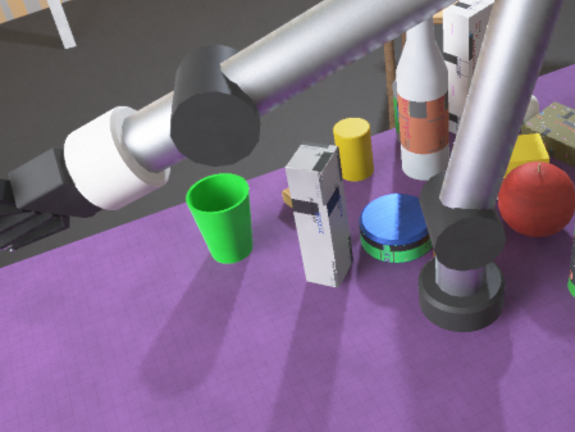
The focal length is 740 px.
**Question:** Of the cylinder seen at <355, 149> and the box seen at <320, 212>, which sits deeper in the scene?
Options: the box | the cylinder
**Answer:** the cylinder

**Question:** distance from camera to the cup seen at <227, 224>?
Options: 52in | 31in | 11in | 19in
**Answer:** 31in

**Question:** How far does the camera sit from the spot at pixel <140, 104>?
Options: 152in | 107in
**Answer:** 107in

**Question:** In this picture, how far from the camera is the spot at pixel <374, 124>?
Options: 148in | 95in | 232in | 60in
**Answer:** 95in

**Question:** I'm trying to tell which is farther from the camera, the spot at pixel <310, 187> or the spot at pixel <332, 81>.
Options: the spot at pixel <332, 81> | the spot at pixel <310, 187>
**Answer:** the spot at pixel <332, 81>

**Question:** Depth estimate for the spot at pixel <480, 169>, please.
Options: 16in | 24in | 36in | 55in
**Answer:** 24in

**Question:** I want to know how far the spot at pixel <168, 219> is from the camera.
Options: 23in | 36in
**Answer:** 36in

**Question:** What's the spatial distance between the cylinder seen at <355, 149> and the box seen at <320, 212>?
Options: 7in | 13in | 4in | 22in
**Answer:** 7in

